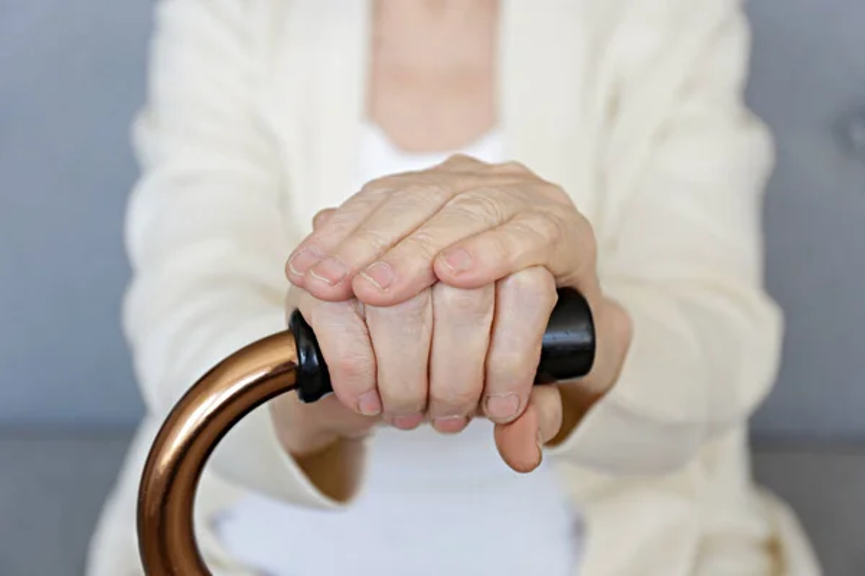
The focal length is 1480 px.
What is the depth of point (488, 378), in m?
0.489
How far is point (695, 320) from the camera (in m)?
0.694
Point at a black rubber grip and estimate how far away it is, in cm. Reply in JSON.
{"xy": [554, 352], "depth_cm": 47.9}
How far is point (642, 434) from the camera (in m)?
0.674
